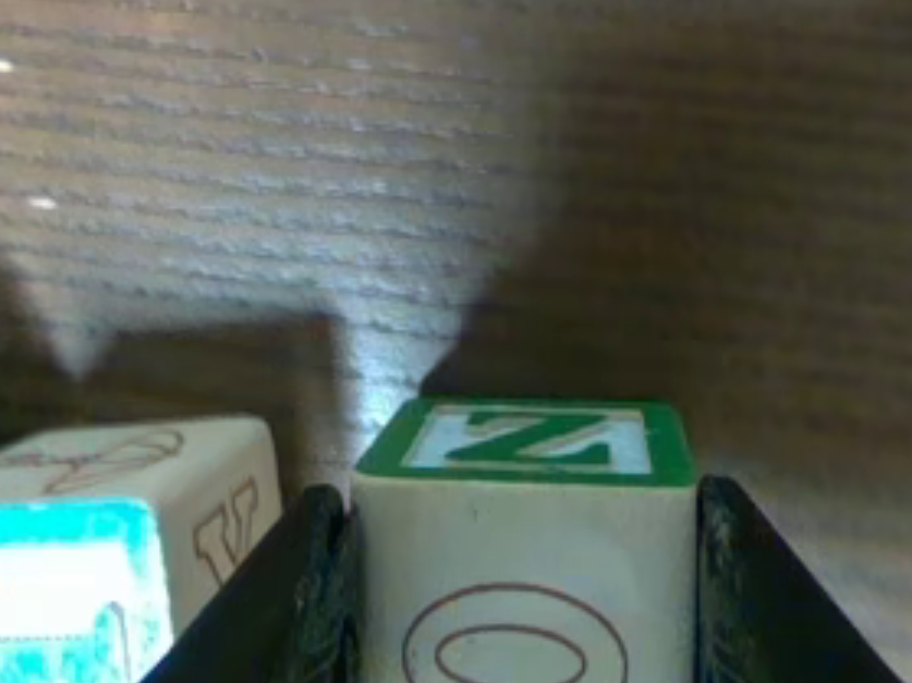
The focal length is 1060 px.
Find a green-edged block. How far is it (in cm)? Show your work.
Pixel: (590, 442)
Endpoints: (381, 436), (685, 445)
Size in pixels = sqrt((685 - 381)^2 + (445 - 436)^2) = 304 px
Actual size ≈ 2.8 cm
Distance = focal length * actual size / size in pixels = 1060 * 2.8 / 304 = 9.8 cm
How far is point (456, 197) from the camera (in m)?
0.12
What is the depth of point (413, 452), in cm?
9.1
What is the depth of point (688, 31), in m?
0.12
